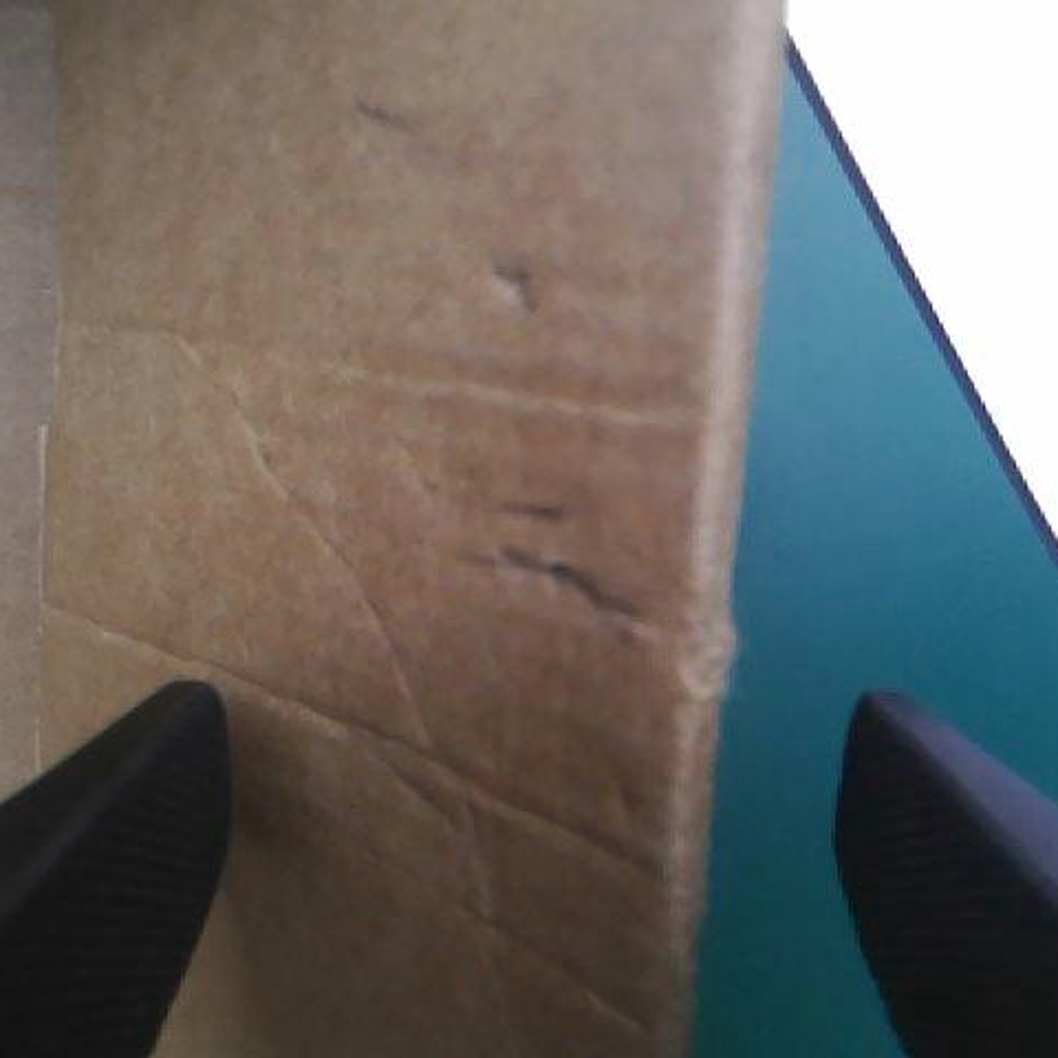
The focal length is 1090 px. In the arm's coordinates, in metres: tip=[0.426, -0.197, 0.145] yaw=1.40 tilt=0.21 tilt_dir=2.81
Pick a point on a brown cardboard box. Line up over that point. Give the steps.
Brown cardboard box: at (397, 441)
Spot straight below the gripper: (536, 764)
Error right in the image ≈ -0.015 m
Error up in the image ≈ 0.037 m
Image right, in the arm's axes = (cos(yaw), sin(yaw)) = (cos(1.40), sin(1.40)) = (0.170, 0.985)
Image up, in the arm's axes = (-sin(yaw), cos(yaw)) = (-0.985, 0.170)
Move = error right · image right + error up · image up = -0.015 · (0.170, 0.985) + 0.037 · (-0.985, 0.170) = (-0.039, -0.008) m
New position = tip + move = (0.426, -0.197) + (-0.039, -0.008) = (0.387, -0.205) m
Length of the move = √((-0.039)² + (-0.008)²) = 0.040 m
Lined up before the move (within 0.02 m)? 0.040 ≥ 0.02, so no
